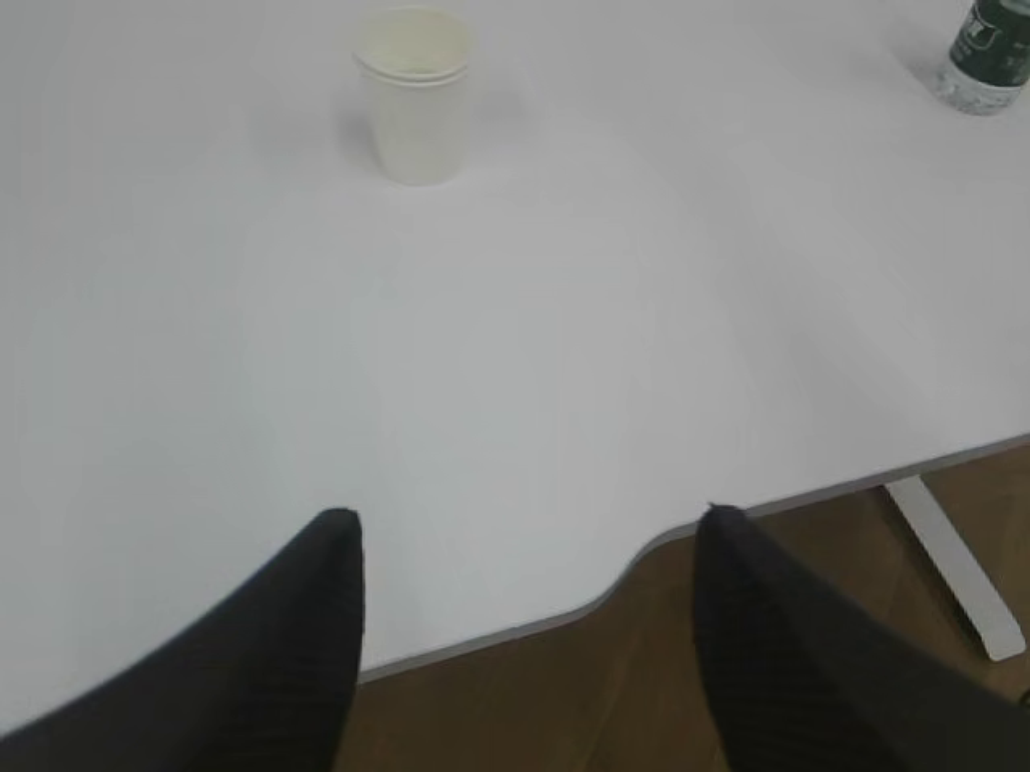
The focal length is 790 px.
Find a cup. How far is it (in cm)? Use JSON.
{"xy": [416, 94], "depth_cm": 45.1}
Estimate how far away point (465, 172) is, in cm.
52.0
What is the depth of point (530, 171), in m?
0.525
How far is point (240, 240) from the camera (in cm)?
47.5
